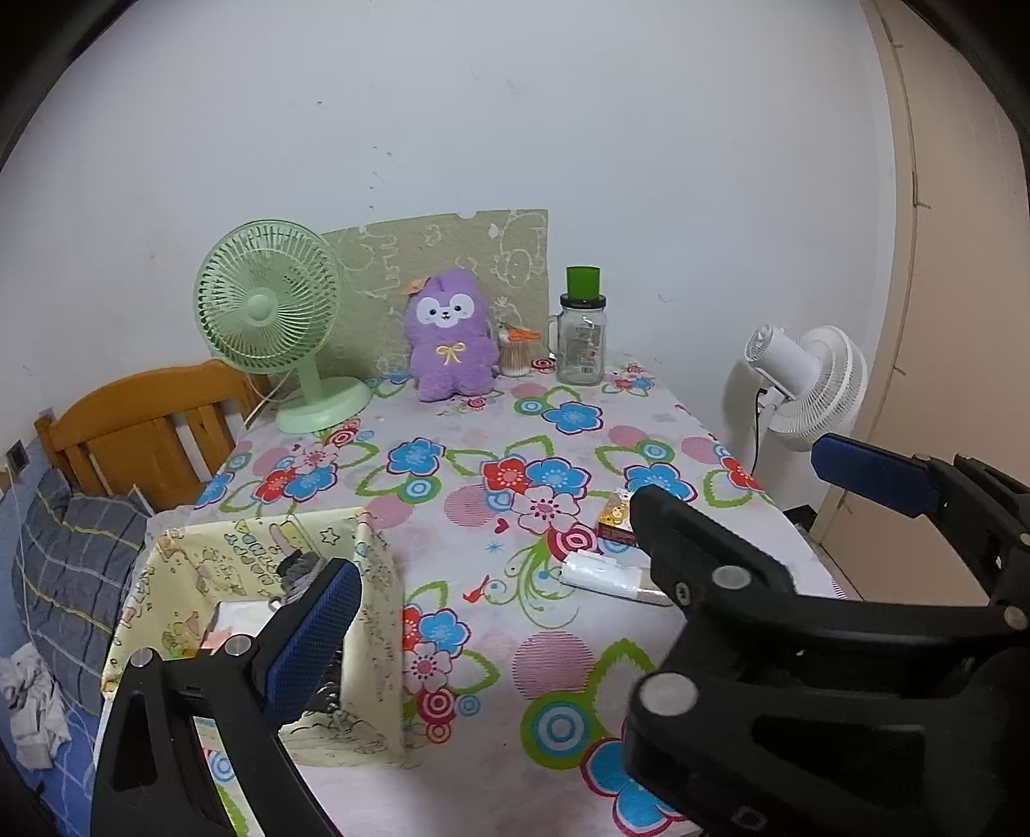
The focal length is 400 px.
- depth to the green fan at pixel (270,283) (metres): 0.39
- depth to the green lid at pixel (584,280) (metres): 0.55
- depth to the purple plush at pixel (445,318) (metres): 0.59
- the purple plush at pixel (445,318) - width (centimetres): 13
